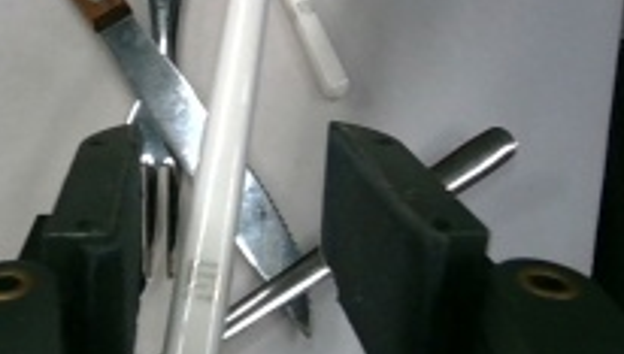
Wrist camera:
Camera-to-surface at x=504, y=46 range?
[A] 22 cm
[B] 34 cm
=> [A]
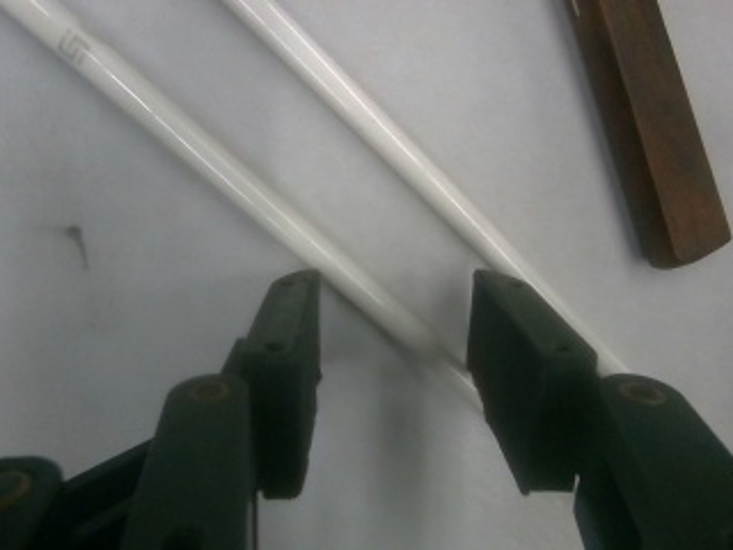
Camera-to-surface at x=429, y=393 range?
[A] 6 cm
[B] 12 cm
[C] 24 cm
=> [B]
